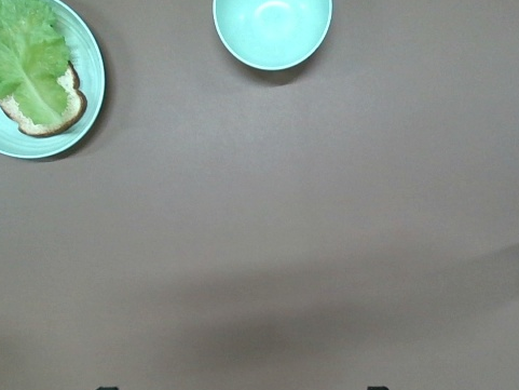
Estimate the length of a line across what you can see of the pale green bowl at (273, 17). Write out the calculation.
Real size ≈ 13.2 cm
Edge pixels: (215, 22), (329, 22)
Size in the image = 329 - 215 = 114 px
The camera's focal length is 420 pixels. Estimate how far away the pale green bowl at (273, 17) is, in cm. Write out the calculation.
Distance from the camera = focal length × real size / size in the image = 420 × 13.2 / 114 = 48.6 cm
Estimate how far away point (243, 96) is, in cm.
53.4
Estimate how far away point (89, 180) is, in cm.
54.9
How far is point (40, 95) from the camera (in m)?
0.498
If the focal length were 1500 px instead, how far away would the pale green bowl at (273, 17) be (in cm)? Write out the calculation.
Distance from the camera = focal length × real size / size in the image = 1500 × 13.2 / 114 = 173.7 cm
